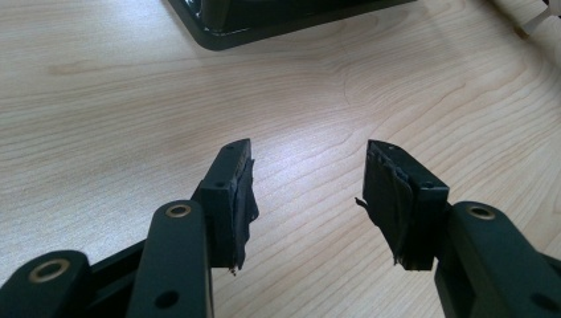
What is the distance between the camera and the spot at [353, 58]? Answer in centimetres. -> Close to 23.1 centimetres.
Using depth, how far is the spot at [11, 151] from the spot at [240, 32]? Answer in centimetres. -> Looks like 13.6 centimetres.
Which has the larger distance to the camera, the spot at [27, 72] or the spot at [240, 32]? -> I'd go with the spot at [240, 32].
